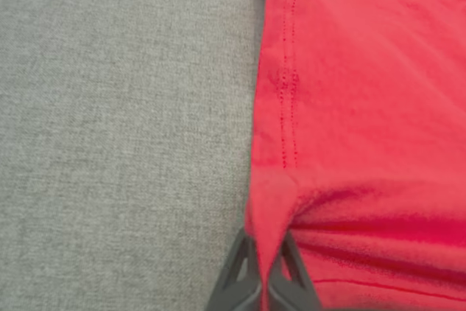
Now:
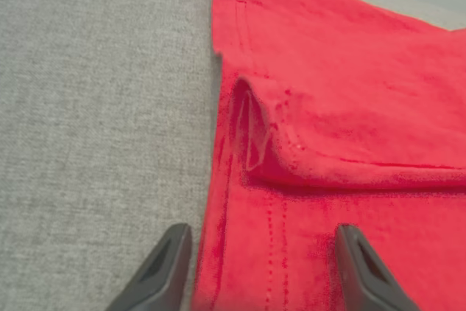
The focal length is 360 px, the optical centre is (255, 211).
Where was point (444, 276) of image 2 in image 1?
[407, 99]
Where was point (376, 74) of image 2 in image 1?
out of view
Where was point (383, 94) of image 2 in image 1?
[375, 10]
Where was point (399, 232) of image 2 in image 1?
[380, 76]
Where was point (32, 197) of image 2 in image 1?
[154, 40]
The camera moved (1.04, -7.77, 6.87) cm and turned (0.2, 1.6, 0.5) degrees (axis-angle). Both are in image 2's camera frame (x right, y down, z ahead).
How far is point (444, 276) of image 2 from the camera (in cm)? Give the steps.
Match in image 1: (407, 99)
Lens distortion: small
Corrected for the turn = (407, 99) rotated by (-0.2, -1.6, -0.5) degrees = (394, 100)
Disparity in y = 100 - 276 = -176 px
Pixels from centre = 100 - 211 = -111 px
Depth = (focal length * move down - pixels from centre * move ahead) / disparity = (360 * (-7.77) - (-111) * 6.87) / (-176) = (-2797.2 - (-762.57)) / (-176) = -2034.63 / (-176) = 11.6 cm
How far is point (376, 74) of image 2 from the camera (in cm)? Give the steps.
Match in image 1: out of view, so can't triangulate
Depth: about 18.2 cm
